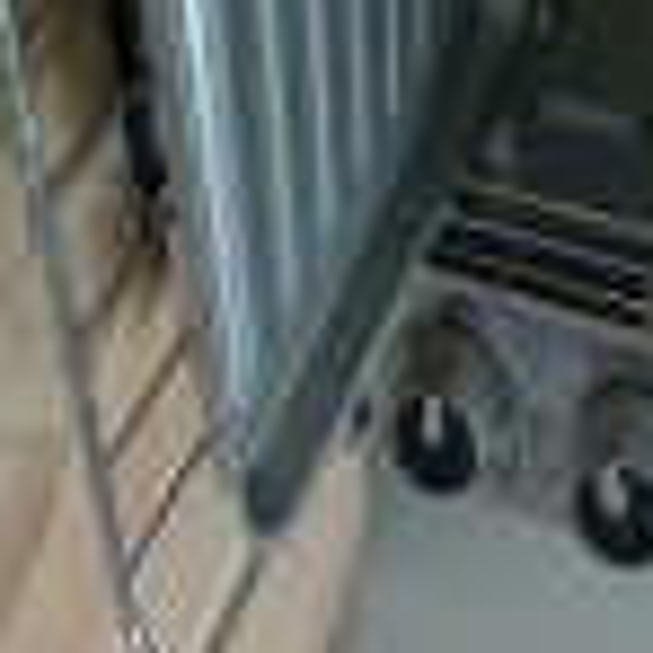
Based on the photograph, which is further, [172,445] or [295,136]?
[172,445]

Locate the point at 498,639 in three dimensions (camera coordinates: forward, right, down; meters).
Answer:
(0.756, 0.120, 0.164)

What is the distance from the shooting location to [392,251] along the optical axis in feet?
1.034

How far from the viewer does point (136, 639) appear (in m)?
0.238

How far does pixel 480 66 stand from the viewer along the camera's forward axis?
0.361m

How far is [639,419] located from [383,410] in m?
0.084

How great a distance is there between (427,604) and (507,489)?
1.371ft

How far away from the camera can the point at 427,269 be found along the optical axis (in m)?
0.346

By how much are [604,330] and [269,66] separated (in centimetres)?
13.8

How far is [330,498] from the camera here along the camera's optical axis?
69.3cm

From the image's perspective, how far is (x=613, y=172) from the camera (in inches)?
13.35

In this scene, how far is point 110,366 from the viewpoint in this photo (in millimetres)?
393

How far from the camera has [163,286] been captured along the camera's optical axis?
42.6cm

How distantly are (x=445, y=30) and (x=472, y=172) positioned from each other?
34 mm

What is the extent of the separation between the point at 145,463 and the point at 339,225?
170mm

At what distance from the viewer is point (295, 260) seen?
0.271m

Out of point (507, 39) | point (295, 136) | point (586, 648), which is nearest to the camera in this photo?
point (295, 136)

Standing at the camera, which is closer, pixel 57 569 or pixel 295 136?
pixel 295 136

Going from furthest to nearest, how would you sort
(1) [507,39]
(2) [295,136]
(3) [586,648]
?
1. (3) [586,648]
2. (1) [507,39]
3. (2) [295,136]

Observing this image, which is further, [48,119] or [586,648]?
[586,648]

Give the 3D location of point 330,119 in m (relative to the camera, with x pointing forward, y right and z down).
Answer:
(0.275, 0.001, -0.039)

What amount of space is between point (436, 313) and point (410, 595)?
45.1cm

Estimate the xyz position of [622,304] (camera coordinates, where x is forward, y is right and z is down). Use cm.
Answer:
(33.0, 8.9, -0.5)
